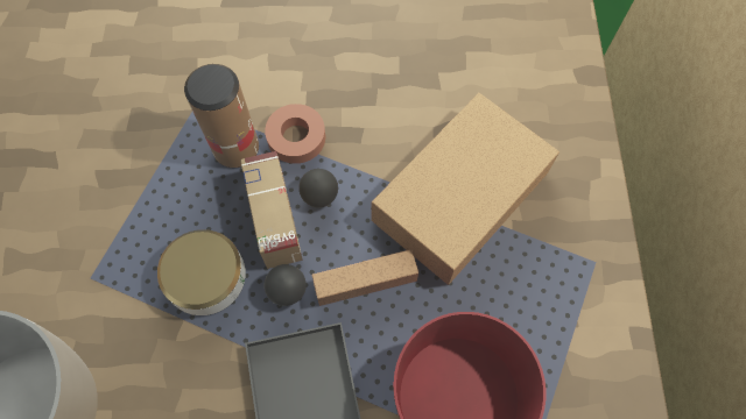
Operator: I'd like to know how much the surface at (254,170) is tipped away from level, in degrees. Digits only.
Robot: 0
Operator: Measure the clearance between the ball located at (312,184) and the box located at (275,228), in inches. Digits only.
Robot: 0.5
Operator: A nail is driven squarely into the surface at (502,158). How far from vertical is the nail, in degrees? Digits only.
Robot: 0
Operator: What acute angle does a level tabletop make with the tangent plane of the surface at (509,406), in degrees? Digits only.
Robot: 0
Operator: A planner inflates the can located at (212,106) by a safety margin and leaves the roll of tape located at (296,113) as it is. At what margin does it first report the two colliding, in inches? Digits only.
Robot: 0.4
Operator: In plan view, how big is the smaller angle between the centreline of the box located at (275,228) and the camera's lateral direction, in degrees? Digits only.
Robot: 75
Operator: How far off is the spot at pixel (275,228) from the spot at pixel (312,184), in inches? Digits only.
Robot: 2.6
